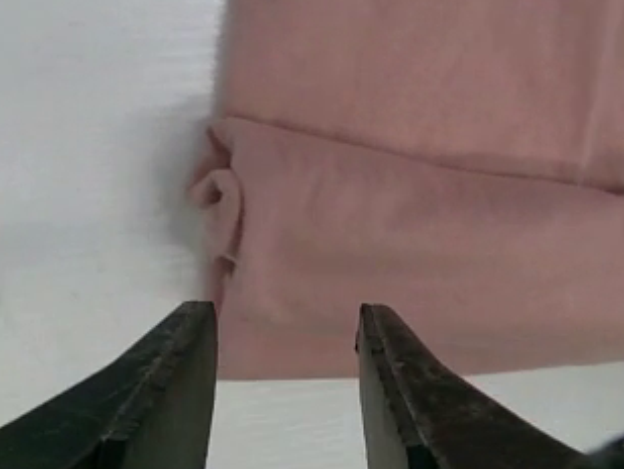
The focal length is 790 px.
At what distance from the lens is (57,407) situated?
0.094 metres

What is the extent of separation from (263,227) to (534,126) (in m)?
0.112

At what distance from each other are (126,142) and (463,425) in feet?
0.578

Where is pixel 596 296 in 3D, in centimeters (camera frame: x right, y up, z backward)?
(10.2, -2.2, -28.2)

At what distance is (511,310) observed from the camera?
0.901 feet

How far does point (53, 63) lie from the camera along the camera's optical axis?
22.5 centimetres

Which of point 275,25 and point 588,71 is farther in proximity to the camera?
point 588,71

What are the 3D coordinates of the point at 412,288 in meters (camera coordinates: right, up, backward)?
(0.033, -0.017, -0.257)

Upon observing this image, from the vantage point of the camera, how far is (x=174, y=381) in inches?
4.42

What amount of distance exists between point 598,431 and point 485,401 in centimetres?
28.1

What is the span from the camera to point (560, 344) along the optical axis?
29.1 centimetres

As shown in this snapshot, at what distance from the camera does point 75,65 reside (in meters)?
0.228

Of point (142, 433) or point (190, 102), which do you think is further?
point (190, 102)

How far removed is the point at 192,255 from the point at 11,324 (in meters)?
0.060

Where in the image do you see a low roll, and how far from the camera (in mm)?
(513,269), 266 mm

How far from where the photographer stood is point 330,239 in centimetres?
23.9

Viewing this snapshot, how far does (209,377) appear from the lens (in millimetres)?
155

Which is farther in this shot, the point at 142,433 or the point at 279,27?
the point at 279,27
